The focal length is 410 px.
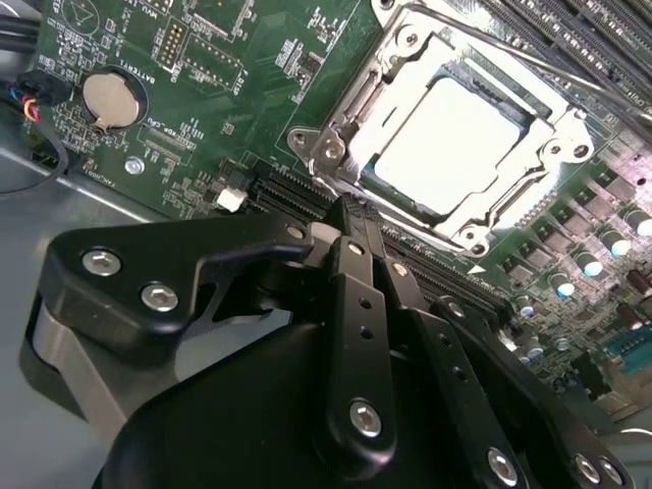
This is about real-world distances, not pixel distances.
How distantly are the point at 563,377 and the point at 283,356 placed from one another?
0.219 meters

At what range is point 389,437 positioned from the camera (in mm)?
62

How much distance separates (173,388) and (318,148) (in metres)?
0.112

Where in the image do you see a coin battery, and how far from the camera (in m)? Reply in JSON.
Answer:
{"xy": [110, 97], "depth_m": 0.145}

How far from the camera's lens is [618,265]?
18.5 cm

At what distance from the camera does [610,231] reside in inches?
6.83

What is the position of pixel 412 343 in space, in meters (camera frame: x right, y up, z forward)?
(0.021, -0.024, 0.094)

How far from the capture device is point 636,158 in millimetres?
156

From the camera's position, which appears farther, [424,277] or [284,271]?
[424,277]

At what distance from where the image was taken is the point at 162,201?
0.175m

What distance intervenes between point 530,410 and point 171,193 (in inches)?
5.93

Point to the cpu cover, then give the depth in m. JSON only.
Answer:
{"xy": [530, 101], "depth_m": 0.145}

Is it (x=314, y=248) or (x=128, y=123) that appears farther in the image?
(x=128, y=123)

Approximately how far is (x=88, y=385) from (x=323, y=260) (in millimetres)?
65

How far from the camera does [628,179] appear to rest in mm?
161

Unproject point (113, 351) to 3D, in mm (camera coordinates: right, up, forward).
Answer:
(-36, -18, 68)

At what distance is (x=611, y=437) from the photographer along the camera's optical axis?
0.647ft

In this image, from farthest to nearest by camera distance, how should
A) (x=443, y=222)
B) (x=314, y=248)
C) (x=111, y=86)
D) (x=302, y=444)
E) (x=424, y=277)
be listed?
1. (x=424, y=277)
2. (x=443, y=222)
3. (x=111, y=86)
4. (x=314, y=248)
5. (x=302, y=444)

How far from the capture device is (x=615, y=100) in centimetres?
14.3
